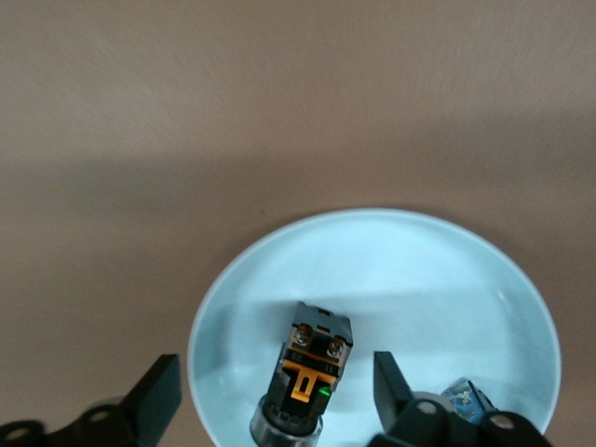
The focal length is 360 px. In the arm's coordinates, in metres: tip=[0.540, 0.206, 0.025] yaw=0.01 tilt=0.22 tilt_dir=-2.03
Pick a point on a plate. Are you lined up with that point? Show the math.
Plate: at (429, 293)
Going straight down, the gripper lands at: (278, 363)
Error right in the picture ≈ 0.074 m
Error up in the picture ≈ 0.020 m
Picture right, in the arm's axes = (cos(yaw), sin(yaw)) = (cos(0.01), sin(0.01)) = (1.000, 0.010)
Picture up, in the arm's axes = (-sin(yaw), cos(yaw)) = (-0.010, 1.000)
Move = error right × picture right + error up × picture up = 0.074 × (1.000, 0.010) + 0.020 × (-0.010, 1.000) = (0.074, 0.021) m
New position = tip + move = (0.540, 0.206) + (0.074, 0.021) = (0.614, 0.227) m
Distance to move = √(0.074² + 0.021²) = 0.077 m
Lined up (within 0.02 m)? 0.077 ≥ 0.02, so no
